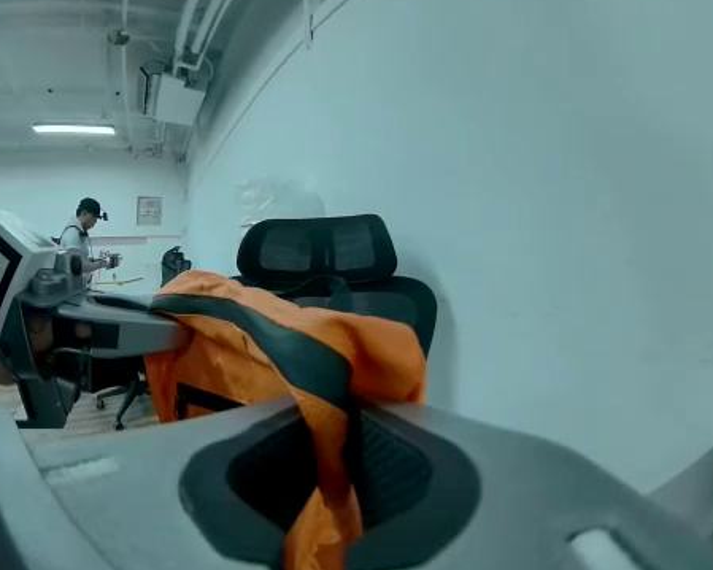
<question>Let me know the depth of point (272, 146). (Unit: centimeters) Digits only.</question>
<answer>112.7</answer>
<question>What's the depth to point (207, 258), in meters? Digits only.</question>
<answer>2.335</answer>
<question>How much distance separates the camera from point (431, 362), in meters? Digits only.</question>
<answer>0.594</answer>
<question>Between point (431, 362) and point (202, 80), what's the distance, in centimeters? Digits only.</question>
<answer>329.4</answer>
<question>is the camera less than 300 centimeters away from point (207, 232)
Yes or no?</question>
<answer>yes</answer>
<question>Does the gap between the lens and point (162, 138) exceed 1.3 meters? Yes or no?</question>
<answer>yes</answer>
